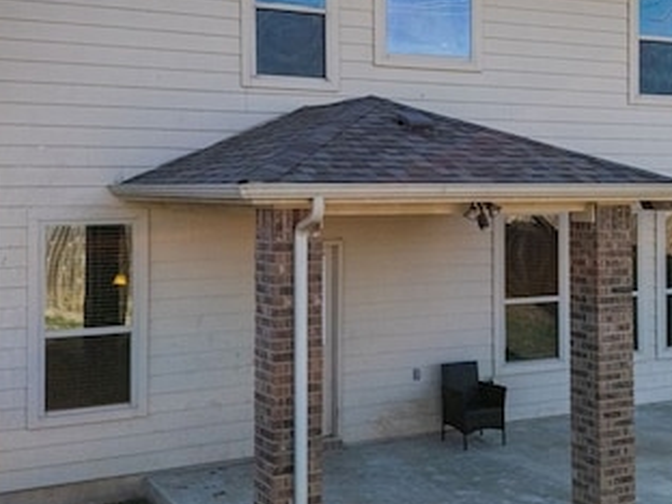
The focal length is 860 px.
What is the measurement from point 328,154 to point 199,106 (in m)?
2.25

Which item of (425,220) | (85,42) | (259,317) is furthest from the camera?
(425,220)

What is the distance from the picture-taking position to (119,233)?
7.80 metres

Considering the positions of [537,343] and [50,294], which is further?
[537,343]

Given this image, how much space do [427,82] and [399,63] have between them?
0.39 m

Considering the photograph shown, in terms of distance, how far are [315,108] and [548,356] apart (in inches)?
160

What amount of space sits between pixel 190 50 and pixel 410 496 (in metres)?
4.39

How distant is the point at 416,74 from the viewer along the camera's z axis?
8.84 meters

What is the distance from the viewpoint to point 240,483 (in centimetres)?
774

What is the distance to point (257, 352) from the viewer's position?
6.03 metres

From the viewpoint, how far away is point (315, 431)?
5.90 meters

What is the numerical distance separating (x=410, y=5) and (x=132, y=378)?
4.59 m

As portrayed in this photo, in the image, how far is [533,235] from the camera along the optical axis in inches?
382

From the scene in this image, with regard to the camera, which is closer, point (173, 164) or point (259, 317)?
point (259, 317)

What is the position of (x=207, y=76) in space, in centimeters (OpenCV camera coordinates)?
(-118, -164, 796)

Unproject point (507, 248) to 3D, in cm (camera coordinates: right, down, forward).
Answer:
(193, -4, 954)

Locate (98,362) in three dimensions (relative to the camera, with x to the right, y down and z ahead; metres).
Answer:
(-2.07, 0.95, 7.75)

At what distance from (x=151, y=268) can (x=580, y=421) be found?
155 inches

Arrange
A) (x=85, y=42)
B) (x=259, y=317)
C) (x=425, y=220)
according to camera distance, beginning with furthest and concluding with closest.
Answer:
1. (x=425, y=220)
2. (x=85, y=42)
3. (x=259, y=317)

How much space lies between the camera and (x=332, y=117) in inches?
297

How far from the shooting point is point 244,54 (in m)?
8.08

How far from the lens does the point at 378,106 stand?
26.2ft

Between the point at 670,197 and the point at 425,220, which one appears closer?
the point at 670,197
